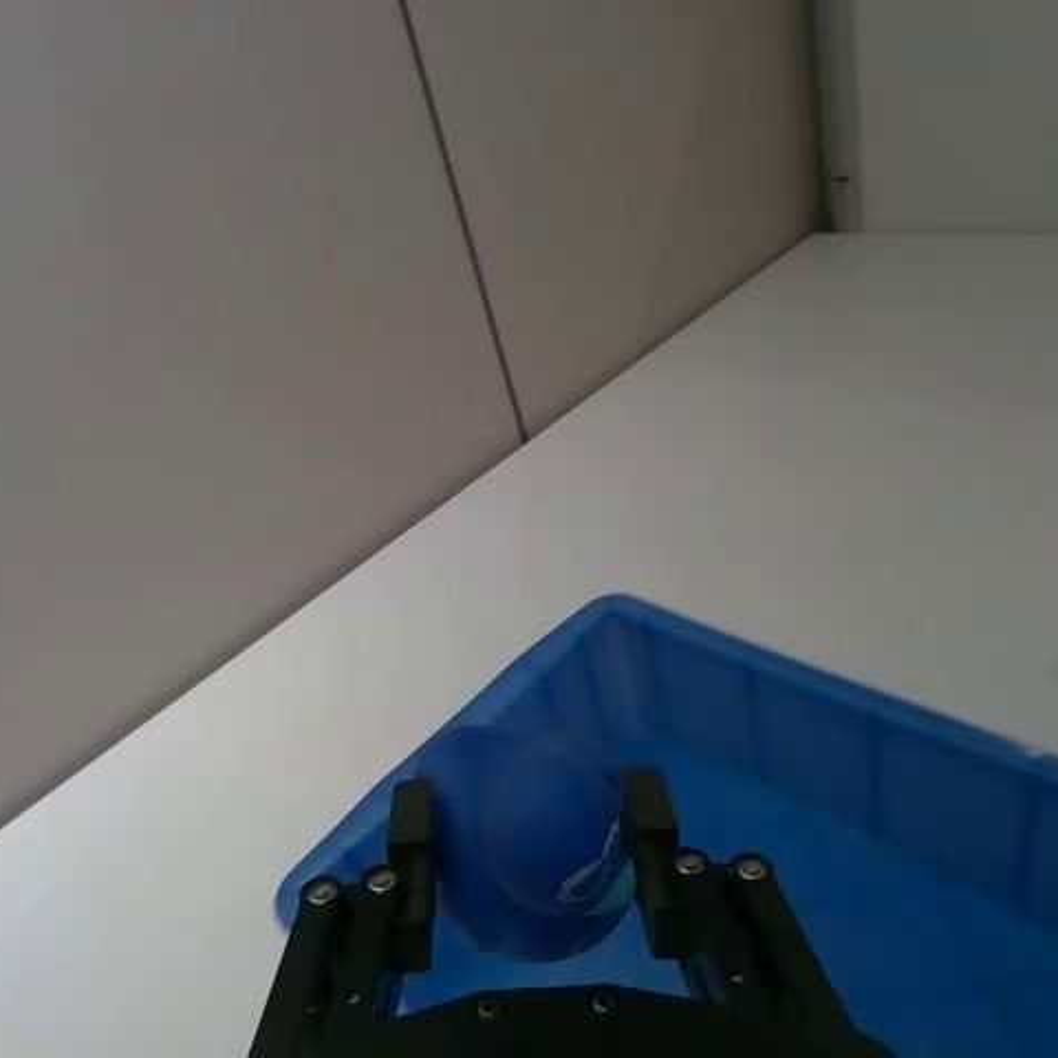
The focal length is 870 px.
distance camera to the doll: 14.8 cm
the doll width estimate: 3.2 cm
